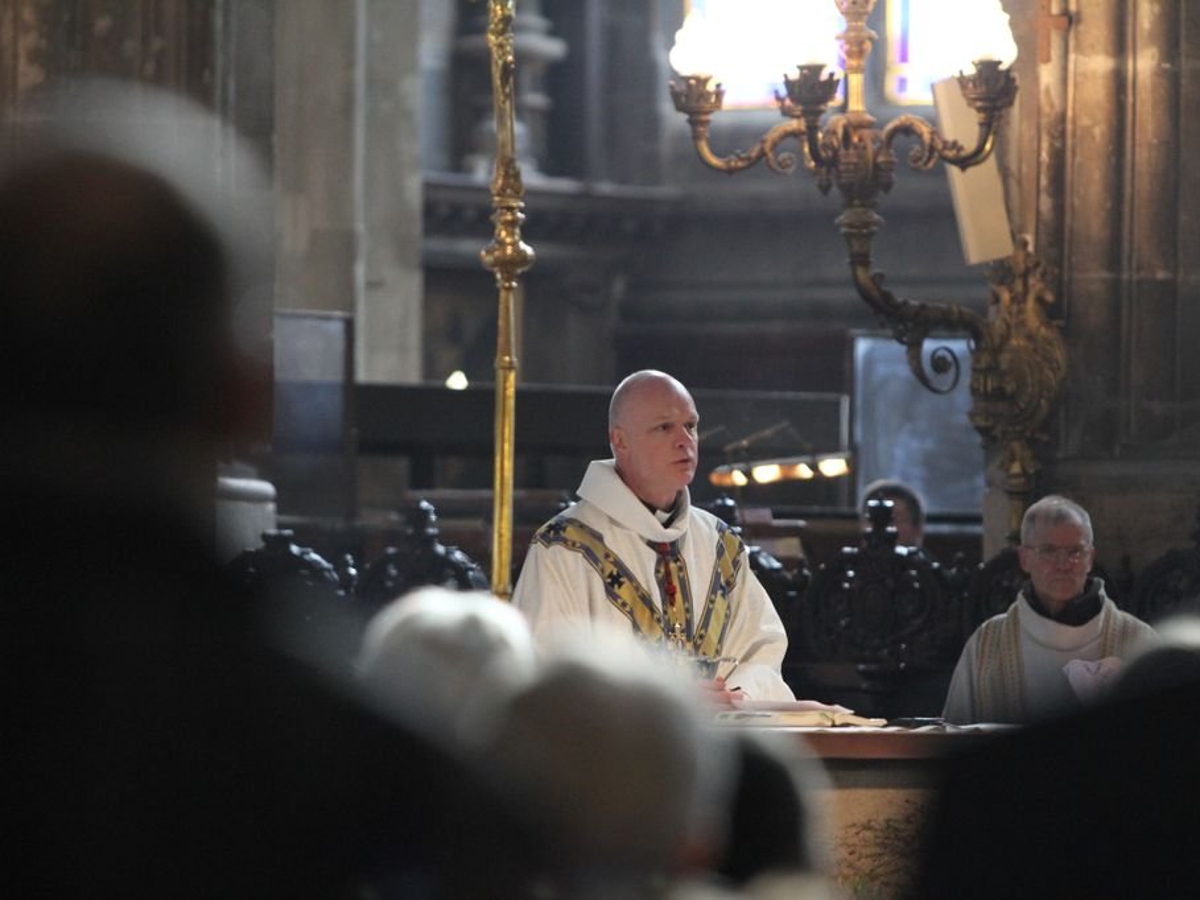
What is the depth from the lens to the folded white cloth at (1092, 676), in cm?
1361.2
